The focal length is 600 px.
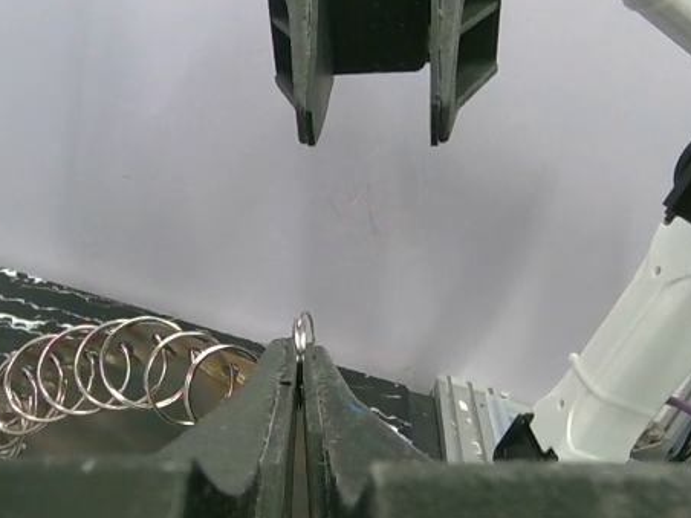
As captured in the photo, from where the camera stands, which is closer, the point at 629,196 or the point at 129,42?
the point at 129,42

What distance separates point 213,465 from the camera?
0.07 m

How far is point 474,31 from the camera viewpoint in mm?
225

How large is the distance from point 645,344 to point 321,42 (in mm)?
329

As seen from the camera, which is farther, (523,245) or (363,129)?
(523,245)

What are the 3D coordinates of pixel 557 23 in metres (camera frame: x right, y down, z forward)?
(0.207, -0.231, 0.608)

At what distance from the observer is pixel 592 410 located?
44.0 centimetres

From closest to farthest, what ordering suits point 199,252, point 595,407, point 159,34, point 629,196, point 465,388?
point 595,407 < point 159,34 < point 629,196 < point 199,252 < point 465,388

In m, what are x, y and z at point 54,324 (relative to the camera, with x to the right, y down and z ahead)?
(-0.328, 0.074, 0.651)

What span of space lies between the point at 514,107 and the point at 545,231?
0.15 metres

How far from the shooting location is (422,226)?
0.70 metres

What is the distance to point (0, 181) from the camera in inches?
27.92

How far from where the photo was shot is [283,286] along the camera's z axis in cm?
73.9

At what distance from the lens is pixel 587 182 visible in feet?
2.20

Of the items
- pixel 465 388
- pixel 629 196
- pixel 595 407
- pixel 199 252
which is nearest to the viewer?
pixel 595 407

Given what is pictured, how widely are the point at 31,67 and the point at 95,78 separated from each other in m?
0.08

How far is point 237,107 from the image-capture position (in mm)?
653

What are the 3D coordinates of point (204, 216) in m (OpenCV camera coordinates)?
(-0.169, -0.051, 0.708)

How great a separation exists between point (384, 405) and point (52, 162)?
19.24 inches

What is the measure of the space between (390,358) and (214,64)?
412 millimetres

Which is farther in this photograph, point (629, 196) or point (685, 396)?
point (685, 396)

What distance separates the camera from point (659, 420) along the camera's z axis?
78.3 centimetres

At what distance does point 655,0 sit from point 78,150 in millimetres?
595
